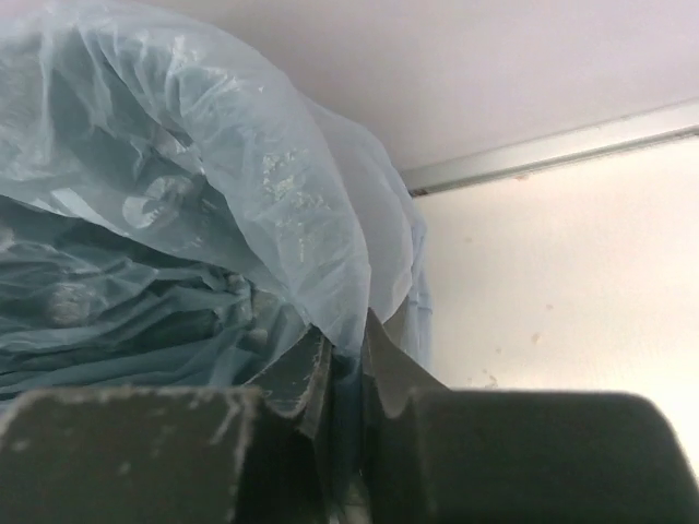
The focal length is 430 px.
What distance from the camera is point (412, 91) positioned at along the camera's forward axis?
11.19 inches

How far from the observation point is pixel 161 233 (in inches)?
7.86

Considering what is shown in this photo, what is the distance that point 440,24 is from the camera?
9.00 inches

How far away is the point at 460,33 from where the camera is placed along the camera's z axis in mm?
236

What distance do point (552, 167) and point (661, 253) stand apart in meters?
0.104

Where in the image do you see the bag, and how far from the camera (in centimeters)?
(274,186), 12.7 centimeters

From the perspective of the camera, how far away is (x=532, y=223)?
0.350 meters

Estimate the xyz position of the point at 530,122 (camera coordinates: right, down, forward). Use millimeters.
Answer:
(139, -110, 328)

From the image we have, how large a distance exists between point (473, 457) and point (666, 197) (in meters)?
0.363

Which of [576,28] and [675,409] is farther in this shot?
[675,409]

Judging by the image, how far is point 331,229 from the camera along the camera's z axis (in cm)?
12.2

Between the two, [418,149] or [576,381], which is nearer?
[576,381]

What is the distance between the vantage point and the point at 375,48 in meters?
0.243

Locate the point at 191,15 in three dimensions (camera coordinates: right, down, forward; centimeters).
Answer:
(-8.3, -12.9, 21.8)

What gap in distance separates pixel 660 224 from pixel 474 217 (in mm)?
135

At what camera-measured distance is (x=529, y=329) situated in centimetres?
33.3

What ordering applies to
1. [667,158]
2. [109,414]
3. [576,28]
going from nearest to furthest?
[109,414]
[576,28]
[667,158]

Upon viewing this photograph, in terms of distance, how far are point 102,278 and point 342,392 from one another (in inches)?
7.72
